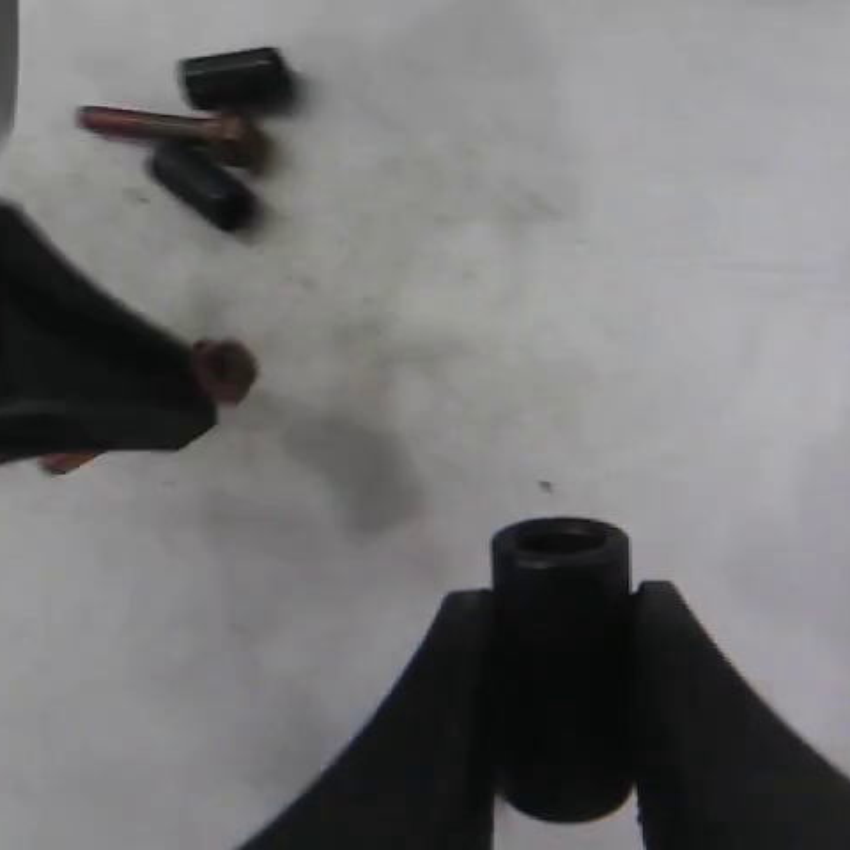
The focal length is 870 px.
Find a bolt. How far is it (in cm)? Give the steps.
Location: (234, 140)
Edge pixels: (96, 106), (265, 148)
Apparent size = √((265 − 96)² + (148 − 106)²) = 174 px
Physical size ≈ 5.3 cm
Distance from the camera = focal length × physical size / apparent size = 870 × 5.3 / 174 = 26.5 cm
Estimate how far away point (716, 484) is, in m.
0.245
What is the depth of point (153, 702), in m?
0.247
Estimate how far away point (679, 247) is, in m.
0.254
